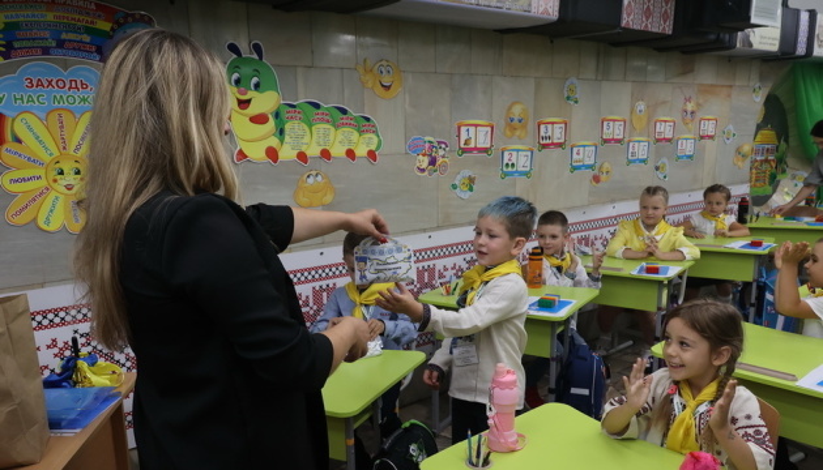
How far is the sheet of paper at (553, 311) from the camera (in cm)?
323.2
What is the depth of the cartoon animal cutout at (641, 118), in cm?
549.6
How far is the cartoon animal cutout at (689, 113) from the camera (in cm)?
607.8
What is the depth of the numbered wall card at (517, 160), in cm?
444.5
